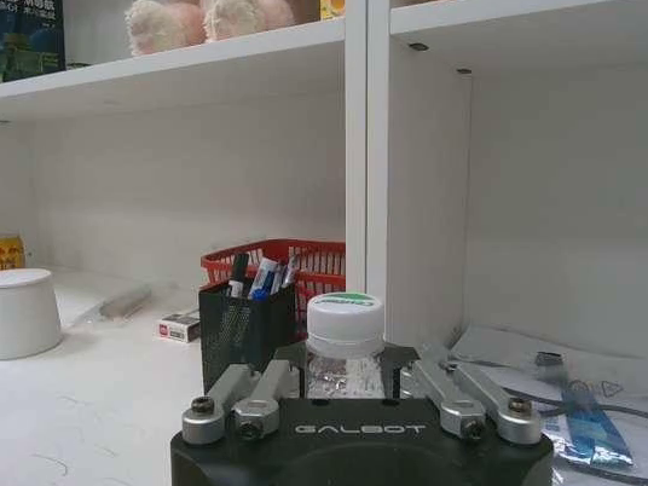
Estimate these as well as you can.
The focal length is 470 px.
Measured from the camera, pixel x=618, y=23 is 332 mm away.
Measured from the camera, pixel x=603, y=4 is 290 mm away.
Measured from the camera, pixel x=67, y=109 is 809 mm away.
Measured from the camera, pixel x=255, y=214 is 759 mm away.
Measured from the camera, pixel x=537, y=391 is 398 mm away.
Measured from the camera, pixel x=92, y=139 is 954 mm away.
